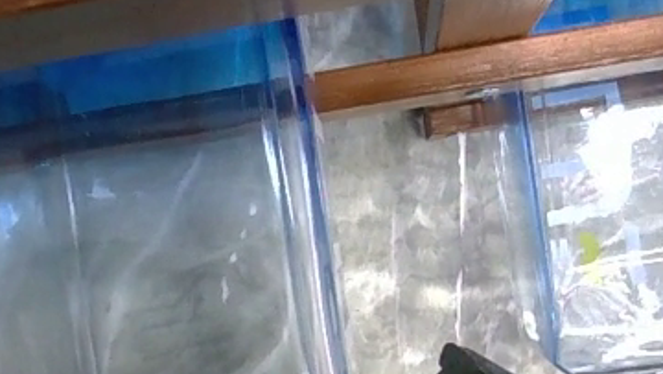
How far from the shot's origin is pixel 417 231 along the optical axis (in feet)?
0.949

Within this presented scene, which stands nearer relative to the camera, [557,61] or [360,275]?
[557,61]

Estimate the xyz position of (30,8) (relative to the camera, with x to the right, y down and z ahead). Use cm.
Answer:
(-3.0, -1.8, 7.9)

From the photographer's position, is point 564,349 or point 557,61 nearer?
point 557,61

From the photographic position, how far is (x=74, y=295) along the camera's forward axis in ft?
0.392

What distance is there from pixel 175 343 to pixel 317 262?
2.5 cm

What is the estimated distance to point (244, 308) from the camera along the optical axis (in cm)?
12.0

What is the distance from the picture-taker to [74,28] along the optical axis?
8.6 cm

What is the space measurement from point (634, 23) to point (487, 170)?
0.478 feet

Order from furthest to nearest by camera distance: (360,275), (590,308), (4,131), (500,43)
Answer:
(360,275)
(590,308)
(500,43)
(4,131)

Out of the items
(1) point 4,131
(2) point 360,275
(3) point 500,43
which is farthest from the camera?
(2) point 360,275

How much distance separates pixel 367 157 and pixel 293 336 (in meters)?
0.162

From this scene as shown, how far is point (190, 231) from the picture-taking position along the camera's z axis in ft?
0.394

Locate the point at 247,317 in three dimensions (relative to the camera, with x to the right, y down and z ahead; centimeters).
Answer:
(-1.3, 2.0, 12.0)

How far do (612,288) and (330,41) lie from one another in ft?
0.390

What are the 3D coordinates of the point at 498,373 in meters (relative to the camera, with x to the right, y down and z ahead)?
(0.026, 0.030, 0.127)

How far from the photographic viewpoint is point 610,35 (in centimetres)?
17.6

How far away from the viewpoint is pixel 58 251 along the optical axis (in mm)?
119

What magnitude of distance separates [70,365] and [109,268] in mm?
17

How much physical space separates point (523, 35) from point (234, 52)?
0.078 m

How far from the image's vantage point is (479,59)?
0.574 ft

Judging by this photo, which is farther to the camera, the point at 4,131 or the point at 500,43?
the point at 500,43

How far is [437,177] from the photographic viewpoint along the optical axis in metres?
0.301
